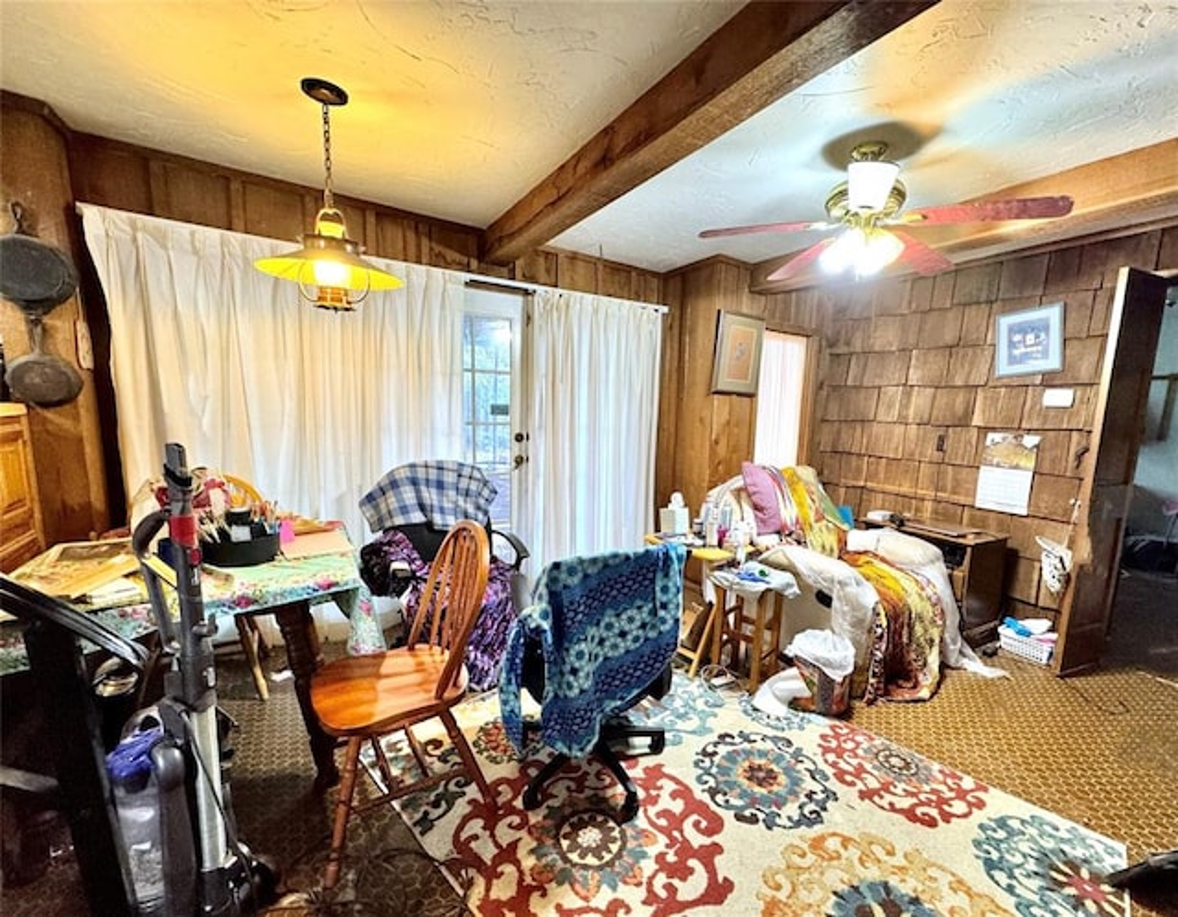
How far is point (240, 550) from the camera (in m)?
1.486
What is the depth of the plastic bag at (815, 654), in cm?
215.6
